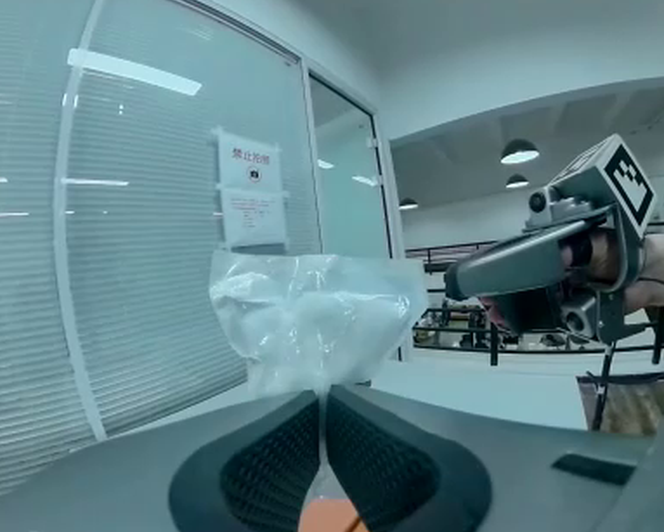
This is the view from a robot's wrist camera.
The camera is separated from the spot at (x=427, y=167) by one hundred ninety-three inches.
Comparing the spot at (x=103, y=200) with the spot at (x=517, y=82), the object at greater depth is the spot at (x=517, y=82).
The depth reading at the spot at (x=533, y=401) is twenty-one inches.
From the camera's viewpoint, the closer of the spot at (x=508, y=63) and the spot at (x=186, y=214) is the spot at (x=186, y=214).
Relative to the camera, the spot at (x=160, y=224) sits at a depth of twenty-nine inches.
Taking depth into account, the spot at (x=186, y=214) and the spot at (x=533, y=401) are forty-six inches apart.
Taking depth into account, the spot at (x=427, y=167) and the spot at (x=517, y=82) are one hundred thirty-nine inches apart.
